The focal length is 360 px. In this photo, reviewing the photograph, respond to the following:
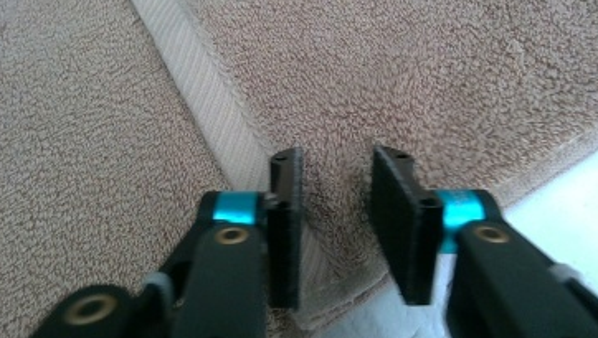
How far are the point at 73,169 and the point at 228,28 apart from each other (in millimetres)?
79

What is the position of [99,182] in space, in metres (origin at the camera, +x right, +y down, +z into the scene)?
(-0.062, 0.004, 0.111)

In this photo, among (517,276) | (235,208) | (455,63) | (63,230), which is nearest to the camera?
(517,276)

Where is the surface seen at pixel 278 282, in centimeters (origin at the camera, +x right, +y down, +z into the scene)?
(-0.4, 2.5, 7.8)

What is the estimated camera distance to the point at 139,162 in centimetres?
11.1

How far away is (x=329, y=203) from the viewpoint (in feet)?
0.326

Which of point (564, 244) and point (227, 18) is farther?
point (227, 18)

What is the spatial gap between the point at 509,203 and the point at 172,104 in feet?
0.355

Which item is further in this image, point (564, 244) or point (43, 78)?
point (43, 78)

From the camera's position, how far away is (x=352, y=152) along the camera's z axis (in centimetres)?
10.6

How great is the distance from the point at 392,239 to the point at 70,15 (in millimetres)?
160

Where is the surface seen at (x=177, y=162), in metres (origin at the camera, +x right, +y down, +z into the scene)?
(-0.037, -0.002, 0.108)

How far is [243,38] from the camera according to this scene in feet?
0.469

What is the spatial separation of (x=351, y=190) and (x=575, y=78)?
0.276 feet

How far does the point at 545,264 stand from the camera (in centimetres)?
6.3

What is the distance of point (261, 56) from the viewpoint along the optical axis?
12.9 cm

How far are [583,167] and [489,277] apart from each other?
78 millimetres

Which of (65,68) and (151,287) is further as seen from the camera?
(65,68)

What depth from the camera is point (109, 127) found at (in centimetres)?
13.1

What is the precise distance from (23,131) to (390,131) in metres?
0.132

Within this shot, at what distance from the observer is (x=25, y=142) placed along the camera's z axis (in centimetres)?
13.0

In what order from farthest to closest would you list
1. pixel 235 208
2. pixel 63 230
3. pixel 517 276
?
pixel 63 230, pixel 235 208, pixel 517 276

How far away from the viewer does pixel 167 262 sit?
0.067 metres
